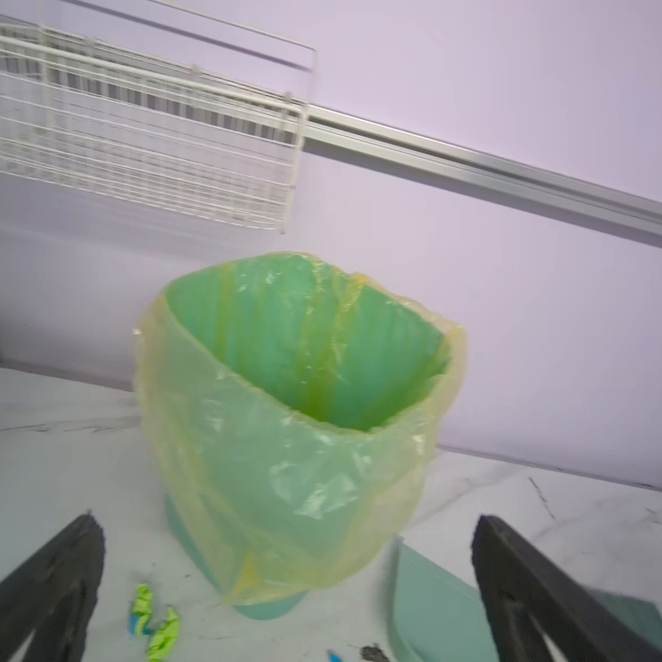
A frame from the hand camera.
### Work out how much the end effector should move sideways and vertically to point at the mint dustpan located at [439, 626]. Use inches. A rough figure will do. Number only. Count right and down as positive.
6, 14

### distance from camera to the mint dustpan located at [439, 626] in inches? A rough figure will do. Number only.
15

